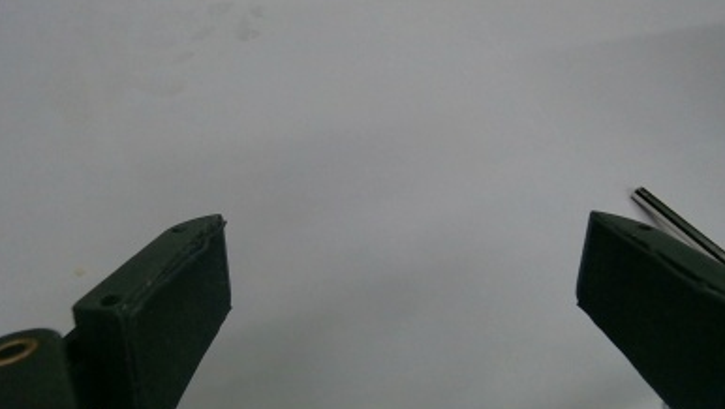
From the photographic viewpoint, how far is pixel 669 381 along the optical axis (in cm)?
7.2

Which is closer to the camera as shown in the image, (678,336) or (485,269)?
(678,336)

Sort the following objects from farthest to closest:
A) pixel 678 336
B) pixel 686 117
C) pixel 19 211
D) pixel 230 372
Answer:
pixel 686 117 → pixel 19 211 → pixel 230 372 → pixel 678 336

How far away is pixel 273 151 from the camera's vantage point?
16.9 centimetres

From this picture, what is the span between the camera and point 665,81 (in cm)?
22.3

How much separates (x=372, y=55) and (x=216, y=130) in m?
0.090

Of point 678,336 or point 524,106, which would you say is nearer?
point 678,336

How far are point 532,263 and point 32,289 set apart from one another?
0.169 meters

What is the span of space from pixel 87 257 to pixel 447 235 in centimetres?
12.6

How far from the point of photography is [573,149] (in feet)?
0.612

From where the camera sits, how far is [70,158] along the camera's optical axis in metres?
0.157

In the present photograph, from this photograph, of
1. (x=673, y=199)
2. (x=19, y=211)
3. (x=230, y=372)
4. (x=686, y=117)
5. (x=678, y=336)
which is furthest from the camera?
(x=686, y=117)

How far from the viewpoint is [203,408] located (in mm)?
113

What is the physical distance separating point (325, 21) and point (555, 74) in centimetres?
12.7

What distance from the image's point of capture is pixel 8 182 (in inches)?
5.85

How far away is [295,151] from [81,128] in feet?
0.289

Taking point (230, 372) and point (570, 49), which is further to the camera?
point (570, 49)

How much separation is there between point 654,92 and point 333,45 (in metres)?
0.172

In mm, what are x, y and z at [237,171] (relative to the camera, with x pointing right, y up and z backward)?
(-49, 13, -161)

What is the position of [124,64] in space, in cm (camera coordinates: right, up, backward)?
(-11.1, 6.6, -19.0)

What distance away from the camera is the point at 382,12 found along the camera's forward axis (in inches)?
9.29

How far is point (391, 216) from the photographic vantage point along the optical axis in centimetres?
15.6

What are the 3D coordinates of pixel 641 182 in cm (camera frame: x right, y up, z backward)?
(12.3, 1.0, -17.9)
